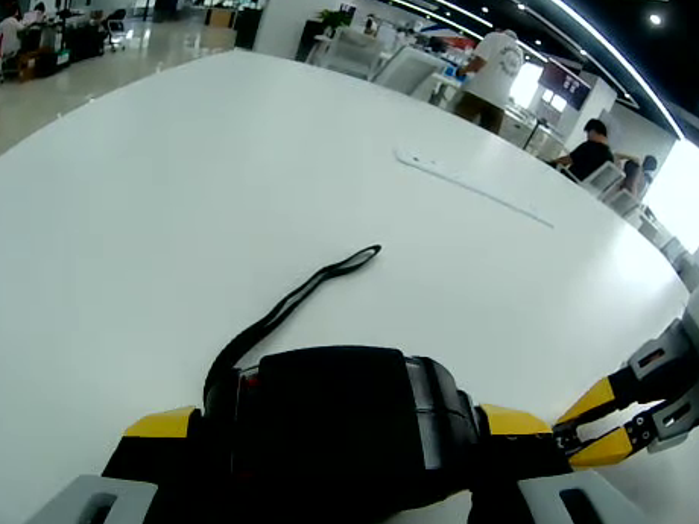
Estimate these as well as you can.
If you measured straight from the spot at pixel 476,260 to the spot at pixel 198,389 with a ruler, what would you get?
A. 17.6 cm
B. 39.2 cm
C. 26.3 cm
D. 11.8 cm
C.
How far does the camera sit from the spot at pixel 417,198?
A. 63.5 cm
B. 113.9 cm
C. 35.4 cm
C.
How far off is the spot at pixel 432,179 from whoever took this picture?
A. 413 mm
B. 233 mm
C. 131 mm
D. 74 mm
A.
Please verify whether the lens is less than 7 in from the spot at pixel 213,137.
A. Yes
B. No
B.
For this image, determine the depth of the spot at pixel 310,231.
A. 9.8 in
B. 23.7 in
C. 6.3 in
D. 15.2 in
A.
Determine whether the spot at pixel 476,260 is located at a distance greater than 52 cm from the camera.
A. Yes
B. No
B.
